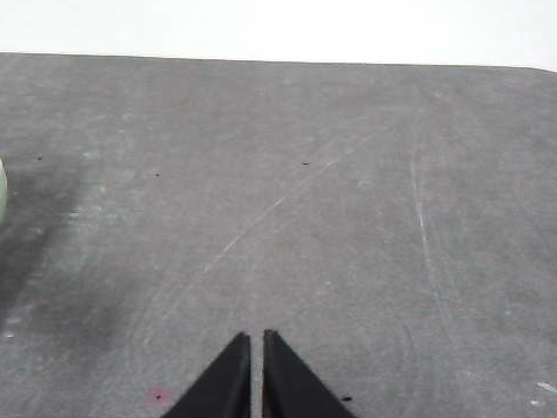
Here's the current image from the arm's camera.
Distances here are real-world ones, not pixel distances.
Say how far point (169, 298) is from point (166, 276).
2.0 centimetres
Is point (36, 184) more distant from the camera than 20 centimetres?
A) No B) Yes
B)
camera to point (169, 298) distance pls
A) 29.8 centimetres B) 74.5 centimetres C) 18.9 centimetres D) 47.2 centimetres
A)
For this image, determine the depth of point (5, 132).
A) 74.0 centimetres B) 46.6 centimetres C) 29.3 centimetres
B)
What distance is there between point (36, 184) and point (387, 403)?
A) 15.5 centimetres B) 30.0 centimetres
B)
